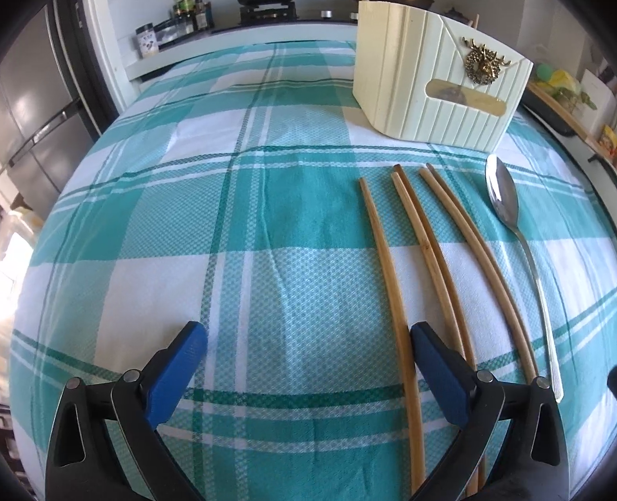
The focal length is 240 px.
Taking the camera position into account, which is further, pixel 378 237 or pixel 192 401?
pixel 378 237

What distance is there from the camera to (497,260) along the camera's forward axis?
0.128 meters

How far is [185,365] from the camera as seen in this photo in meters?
0.083

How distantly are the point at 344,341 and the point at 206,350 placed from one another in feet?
0.221

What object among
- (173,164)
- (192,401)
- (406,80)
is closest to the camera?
(192,401)

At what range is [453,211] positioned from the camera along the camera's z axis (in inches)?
5.62

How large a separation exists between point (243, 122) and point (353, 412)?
24.5 centimetres

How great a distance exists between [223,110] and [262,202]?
0.161m

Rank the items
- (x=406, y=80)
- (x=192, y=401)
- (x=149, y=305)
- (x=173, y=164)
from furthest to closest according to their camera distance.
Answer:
(x=173, y=164) → (x=406, y=80) → (x=149, y=305) → (x=192, y=401)

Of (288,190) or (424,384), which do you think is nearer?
(424,384)

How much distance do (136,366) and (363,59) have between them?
0.311 meters

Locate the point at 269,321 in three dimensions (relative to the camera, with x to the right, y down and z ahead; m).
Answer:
(-0.019, 0.034, 0.112)

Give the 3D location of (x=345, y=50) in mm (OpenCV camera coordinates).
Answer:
(82, -430, 386)

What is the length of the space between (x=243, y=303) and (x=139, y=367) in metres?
0.072

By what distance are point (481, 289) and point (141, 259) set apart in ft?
0.701

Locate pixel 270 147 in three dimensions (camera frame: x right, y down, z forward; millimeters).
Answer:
(-31, -84, 184)

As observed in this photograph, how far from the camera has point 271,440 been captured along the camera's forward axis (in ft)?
0.269

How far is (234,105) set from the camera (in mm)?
233

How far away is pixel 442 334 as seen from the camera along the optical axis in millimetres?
106

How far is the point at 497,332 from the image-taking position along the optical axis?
0.103 m

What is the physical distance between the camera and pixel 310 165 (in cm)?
17.1

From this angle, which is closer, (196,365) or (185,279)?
(196,365)

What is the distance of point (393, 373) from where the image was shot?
9.8cm
